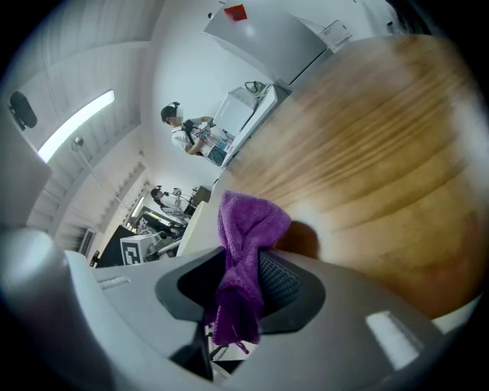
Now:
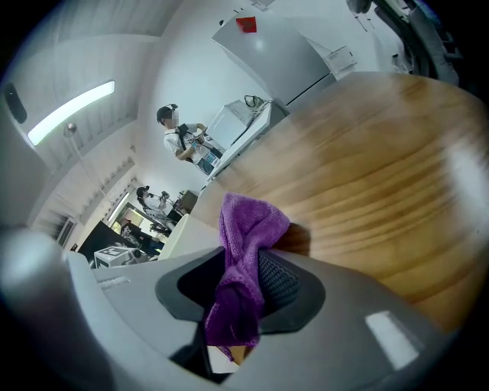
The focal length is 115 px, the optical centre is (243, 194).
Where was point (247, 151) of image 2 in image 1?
[259, 129]
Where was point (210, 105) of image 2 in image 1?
[212, 96]
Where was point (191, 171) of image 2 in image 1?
[202, 165]
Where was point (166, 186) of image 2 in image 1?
[180, 183]
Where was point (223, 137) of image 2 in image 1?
[231, 125]
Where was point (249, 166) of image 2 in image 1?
[265, 138]
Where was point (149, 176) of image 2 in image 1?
[161, 176]
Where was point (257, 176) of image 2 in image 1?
[277, 141]
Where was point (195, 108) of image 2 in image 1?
[198, 102]
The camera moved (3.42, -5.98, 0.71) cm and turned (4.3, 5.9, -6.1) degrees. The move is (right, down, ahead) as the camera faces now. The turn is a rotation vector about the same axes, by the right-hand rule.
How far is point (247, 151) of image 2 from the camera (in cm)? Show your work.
Match in image 1: (259, 129)
Lens distortion: small
With the camera's turn undone = (259, 129) rotated by (-4.3, -5.9, 6.1) degrees = (253, 142)
Disparity in y = 142 - 151 = -9 px, too small to triangulate
Depth by eye: about 52.8 cm
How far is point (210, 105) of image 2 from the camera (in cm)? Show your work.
Match in image 1: (212, 96)
Lens distortion: too large to triangulate
Depth by eye: about 148.7 cm
